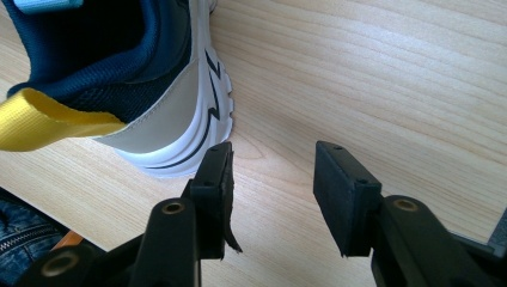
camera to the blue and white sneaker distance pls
Its depth is about 10 cm.
